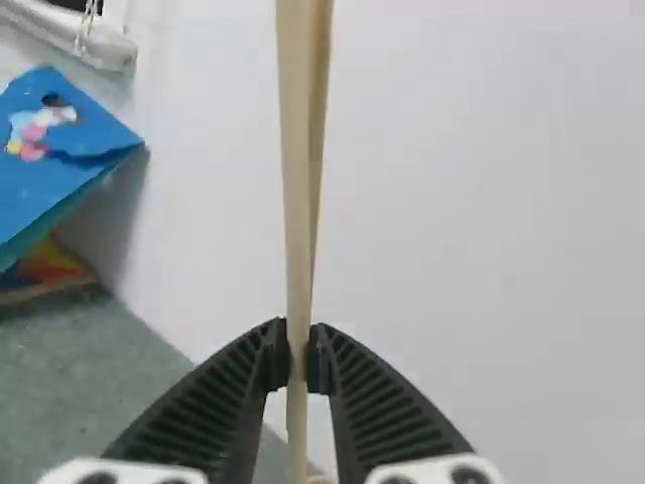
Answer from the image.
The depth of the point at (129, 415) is 40.5 centimeters.
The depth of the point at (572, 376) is 32.0 centimeters.
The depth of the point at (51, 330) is 45.6 centimeters.
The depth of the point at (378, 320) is 38.7 centimeters.
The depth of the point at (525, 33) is 29.1 centimeters.
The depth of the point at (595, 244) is 29.7 centimeters.
